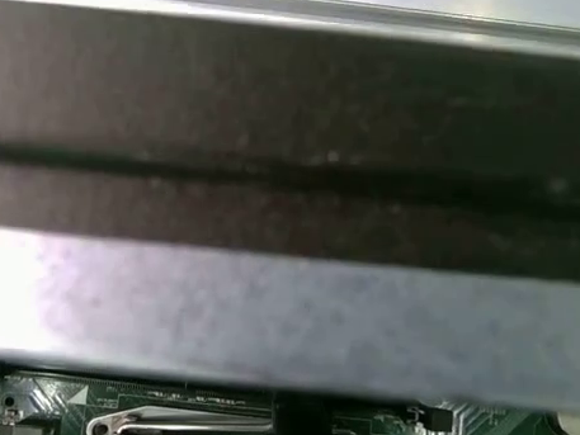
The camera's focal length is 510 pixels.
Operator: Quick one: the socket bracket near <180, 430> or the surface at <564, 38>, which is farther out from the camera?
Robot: The surface at <564, 38>.
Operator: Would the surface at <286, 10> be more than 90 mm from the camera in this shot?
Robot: Yes.
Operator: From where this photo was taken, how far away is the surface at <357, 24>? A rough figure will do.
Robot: Approximately 209 mm.
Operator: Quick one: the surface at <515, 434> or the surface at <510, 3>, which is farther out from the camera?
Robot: The surface at <510, 3>.
